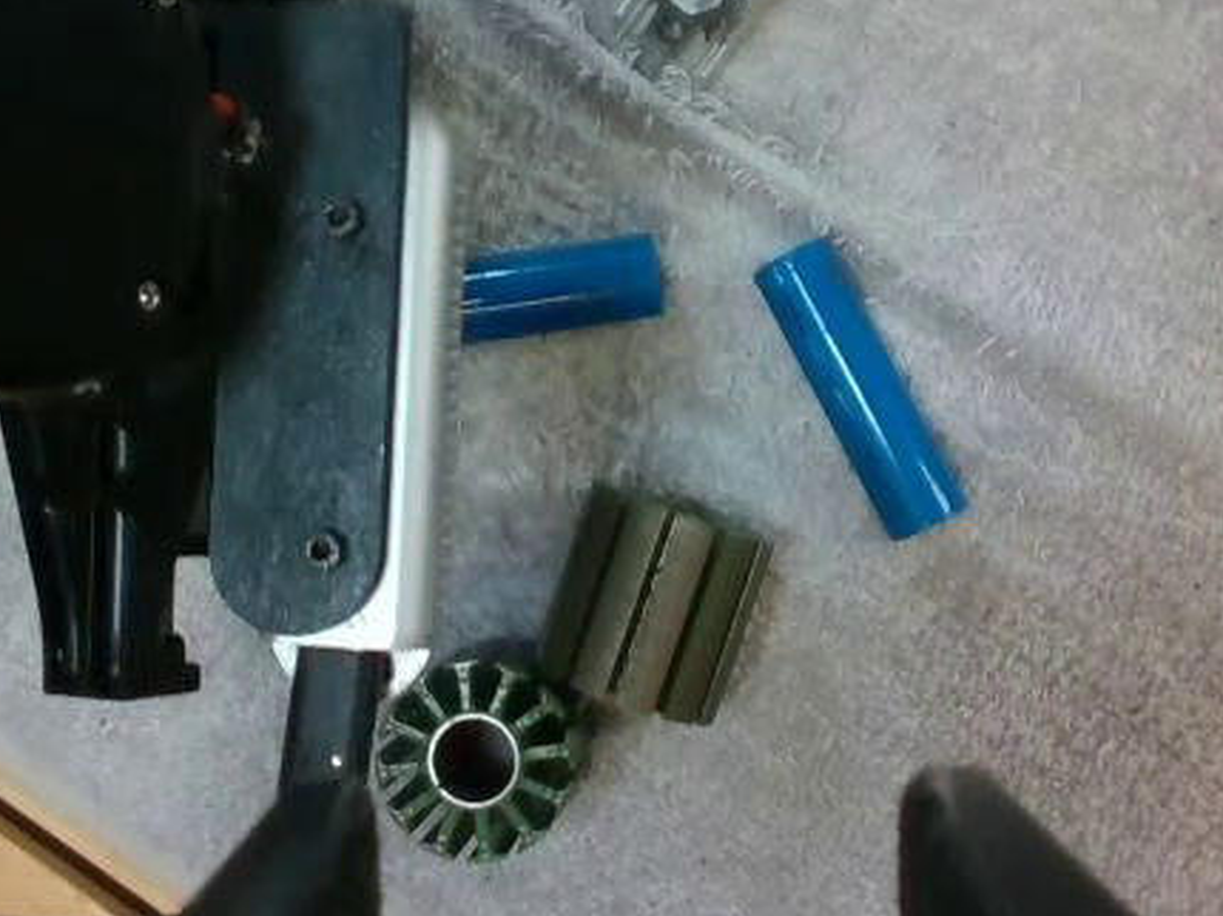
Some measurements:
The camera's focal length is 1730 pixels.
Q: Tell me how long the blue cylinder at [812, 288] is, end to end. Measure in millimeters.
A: close to 63 mm
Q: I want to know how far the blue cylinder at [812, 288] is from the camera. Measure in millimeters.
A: Approximately 361 mm.
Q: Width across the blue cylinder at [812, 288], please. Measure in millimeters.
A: Roughly 16 mm.
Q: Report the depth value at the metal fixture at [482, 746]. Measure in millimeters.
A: It's 346 mm away.
